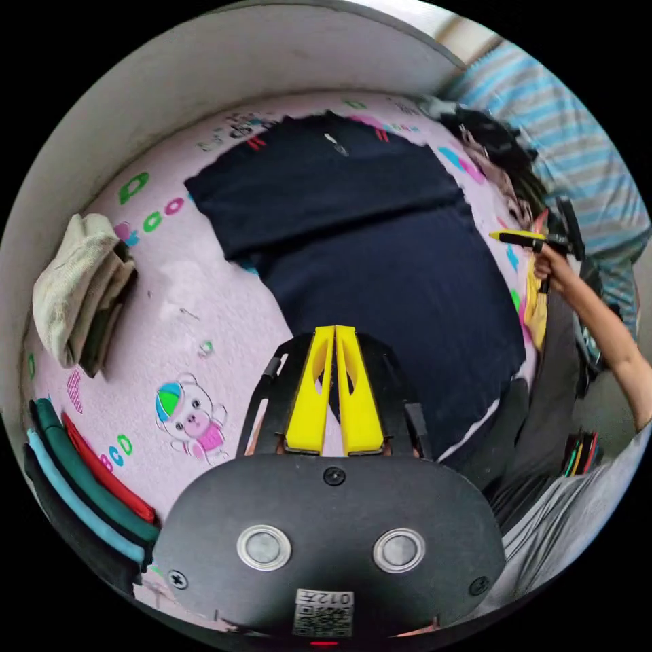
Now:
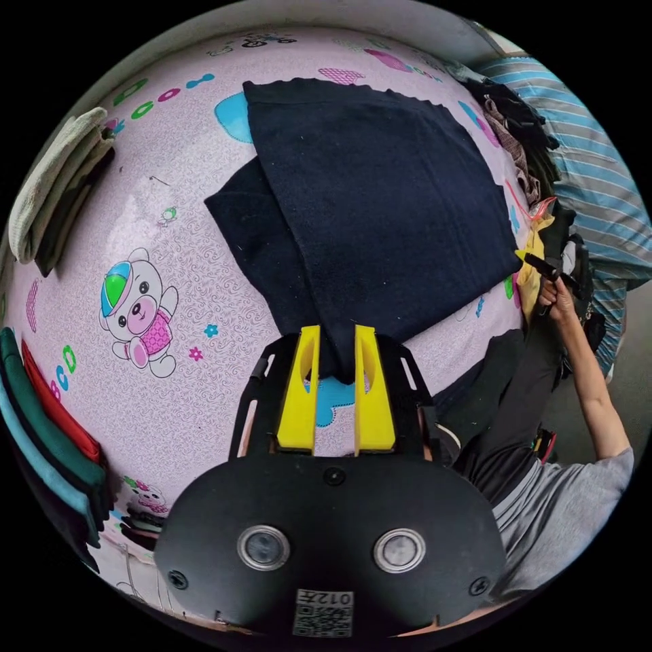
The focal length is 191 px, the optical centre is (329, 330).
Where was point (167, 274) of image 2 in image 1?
[215, 395]
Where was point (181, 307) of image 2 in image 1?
[230, 420]
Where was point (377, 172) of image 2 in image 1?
[372, 282]
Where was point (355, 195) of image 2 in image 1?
[356, 313]
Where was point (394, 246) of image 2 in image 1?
[394, 348]
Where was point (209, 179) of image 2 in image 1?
[233, 314]
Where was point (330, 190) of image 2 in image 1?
[334, 315]
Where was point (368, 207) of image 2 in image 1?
[368, 321]
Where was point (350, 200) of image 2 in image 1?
[352, 319]
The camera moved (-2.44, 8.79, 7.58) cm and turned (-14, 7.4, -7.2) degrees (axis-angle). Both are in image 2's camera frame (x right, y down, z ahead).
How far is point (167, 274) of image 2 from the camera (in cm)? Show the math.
Match in image 1: (215, 395)
Lens distortion: too large to triangulate
Depth by eye ≈ 18.8 cm
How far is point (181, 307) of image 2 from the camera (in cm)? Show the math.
Match in image 1: (230, 420)
Lens distortion: too large to triangulate
Depth by eye ≈ 20.3 cm
